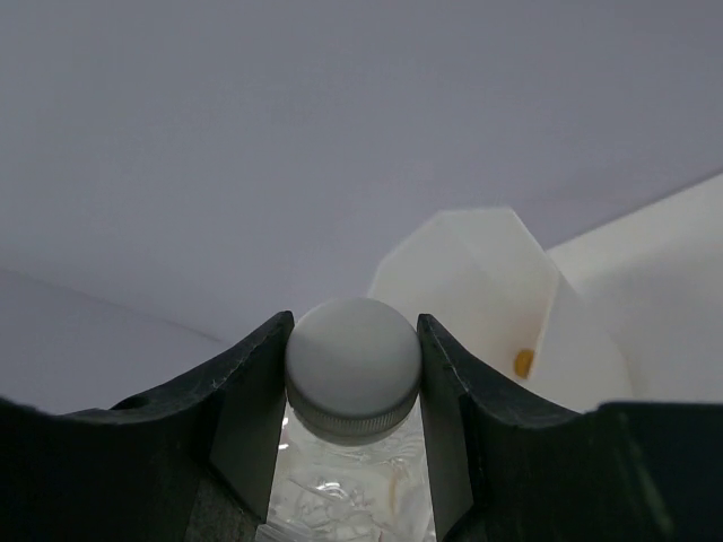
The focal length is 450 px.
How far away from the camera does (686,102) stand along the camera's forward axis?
48.7 centimetres

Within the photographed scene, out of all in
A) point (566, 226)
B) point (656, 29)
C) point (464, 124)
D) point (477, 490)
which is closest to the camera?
point (477, 490)

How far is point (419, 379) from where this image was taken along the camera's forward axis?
0.130 meters

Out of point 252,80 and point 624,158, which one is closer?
point 252,80

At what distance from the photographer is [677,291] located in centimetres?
52.5

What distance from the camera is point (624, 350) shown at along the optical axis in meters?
0.538

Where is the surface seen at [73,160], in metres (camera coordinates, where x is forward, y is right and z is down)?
(0.571, -0.388, -0.139)

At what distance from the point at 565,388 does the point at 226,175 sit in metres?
0.475

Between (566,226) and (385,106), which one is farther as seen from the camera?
(566,226)

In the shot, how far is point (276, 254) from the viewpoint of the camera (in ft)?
2.414

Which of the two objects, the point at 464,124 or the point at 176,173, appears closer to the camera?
the point at 464,124

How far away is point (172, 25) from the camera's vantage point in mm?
429

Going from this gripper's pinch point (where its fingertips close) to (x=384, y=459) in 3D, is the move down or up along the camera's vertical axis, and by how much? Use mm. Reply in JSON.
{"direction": "down", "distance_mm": 155}

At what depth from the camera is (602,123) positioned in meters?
0.513

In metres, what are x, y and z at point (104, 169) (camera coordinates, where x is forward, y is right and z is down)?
(0.583, -0.355, -0.130)

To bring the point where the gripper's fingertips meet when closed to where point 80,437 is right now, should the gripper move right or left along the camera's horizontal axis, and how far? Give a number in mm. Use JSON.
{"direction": "left", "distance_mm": 24}

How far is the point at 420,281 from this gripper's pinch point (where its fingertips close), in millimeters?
360

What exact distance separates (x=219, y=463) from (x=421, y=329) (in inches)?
2.76

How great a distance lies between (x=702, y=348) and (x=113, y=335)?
919 mm

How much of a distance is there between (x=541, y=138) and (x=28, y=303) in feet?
2.792

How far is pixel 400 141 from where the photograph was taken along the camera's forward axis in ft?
1.765

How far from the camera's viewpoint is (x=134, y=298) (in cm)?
85.3

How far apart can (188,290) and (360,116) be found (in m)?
0.510

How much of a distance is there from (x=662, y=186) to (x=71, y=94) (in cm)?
74.2

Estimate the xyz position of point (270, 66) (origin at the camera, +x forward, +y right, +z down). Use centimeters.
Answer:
(46.0, -10.5, -21.0)

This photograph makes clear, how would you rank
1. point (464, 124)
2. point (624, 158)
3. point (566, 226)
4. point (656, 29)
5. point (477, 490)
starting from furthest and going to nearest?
point (566, 226), point (624, 158), point (464, 124), point (656, 29), point (477, 490)

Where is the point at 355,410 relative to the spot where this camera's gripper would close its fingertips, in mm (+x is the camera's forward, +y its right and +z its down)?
(-27, 1, 20)
